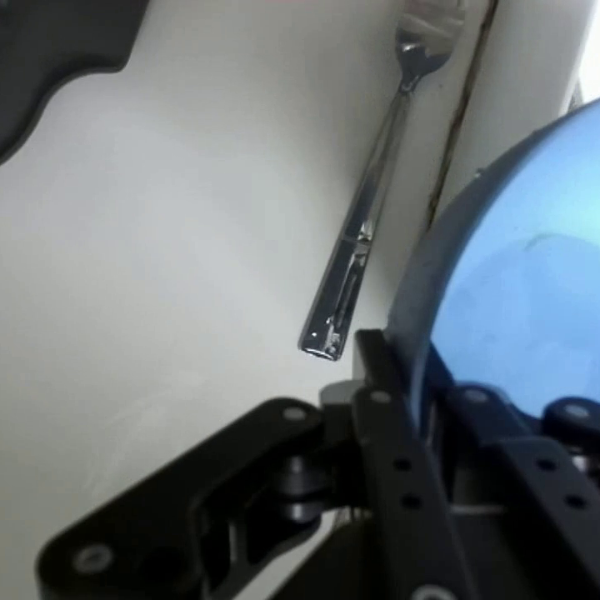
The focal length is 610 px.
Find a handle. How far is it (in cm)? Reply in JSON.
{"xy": [328, 323], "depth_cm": 27.5}
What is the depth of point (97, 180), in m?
0.264
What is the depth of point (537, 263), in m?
0.190
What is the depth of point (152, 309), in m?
0.269
